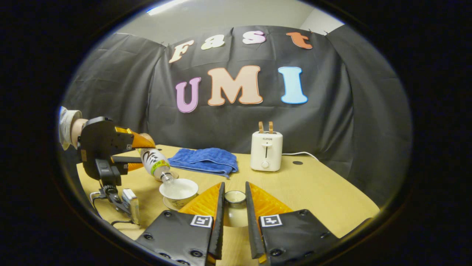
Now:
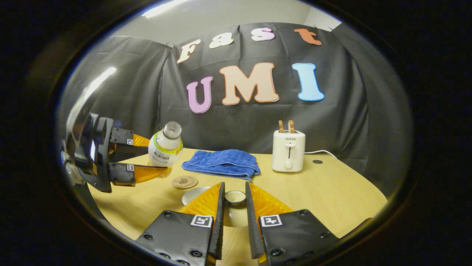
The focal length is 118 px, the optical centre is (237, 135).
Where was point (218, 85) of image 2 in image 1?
[206, 86]
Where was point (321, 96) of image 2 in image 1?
[304, 99]
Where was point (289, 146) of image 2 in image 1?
[266, 146]
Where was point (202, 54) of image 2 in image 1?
[193, 55]
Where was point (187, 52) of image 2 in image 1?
[179, 52]
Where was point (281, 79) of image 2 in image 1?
[266, 82]
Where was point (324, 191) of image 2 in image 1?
[300, 190]
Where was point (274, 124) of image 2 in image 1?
[255, 125]
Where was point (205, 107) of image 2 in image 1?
[192, 107]
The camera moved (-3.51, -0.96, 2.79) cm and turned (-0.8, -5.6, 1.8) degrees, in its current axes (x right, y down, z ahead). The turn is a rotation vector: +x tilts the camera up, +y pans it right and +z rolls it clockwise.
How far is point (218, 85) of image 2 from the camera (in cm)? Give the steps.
Same point in image 1: (206, 86)
Lens distortion: too large to triangulate
Depth by eye ≈ 77.1 cm
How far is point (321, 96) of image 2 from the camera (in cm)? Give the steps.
Same point in image 1: (304, 99)
Lens distortion: too large to triangulate
Depth by eye ≈ 53.1 cm
